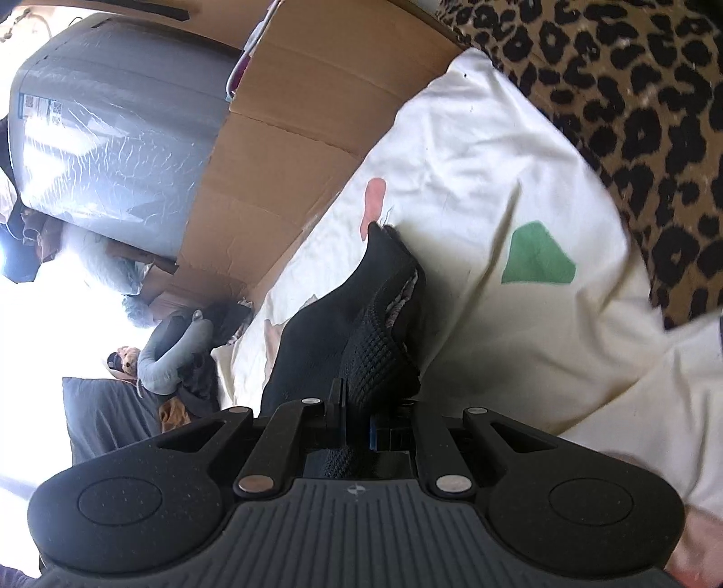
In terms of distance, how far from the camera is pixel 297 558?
3.9cm

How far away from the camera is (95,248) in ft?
2.349

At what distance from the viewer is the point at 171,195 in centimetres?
61.1

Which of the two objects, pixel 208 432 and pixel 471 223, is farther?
pixel 471 223

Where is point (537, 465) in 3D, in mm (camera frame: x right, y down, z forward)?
(37, 33, 57)

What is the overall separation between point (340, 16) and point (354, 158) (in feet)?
0.756

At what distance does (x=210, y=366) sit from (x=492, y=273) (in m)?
0.680

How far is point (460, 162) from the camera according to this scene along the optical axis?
25.9cm

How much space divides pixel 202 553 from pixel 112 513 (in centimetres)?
2.0

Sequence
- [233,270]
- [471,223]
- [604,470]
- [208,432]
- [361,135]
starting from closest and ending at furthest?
[604,470] < [208,432] < [471,223] < [361,135] < [233,270]

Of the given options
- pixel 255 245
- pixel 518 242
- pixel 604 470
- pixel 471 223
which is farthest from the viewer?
pixel 255 245

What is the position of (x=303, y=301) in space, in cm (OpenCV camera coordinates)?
(-7.5, -0.8, 46.8)

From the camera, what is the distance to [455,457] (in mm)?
64

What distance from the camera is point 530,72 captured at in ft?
0.441

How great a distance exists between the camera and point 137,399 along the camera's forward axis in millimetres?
793

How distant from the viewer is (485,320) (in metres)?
0.201

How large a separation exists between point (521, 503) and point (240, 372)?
66.2 cm

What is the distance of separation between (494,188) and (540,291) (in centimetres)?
8.9

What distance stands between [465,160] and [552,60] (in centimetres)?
13.3

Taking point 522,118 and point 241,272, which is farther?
point 241,272

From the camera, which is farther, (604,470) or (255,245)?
(255,245)

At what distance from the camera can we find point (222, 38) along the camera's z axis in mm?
522

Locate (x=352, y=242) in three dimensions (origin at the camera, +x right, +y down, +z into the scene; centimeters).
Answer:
(-0.6, -7.6, 39.3)
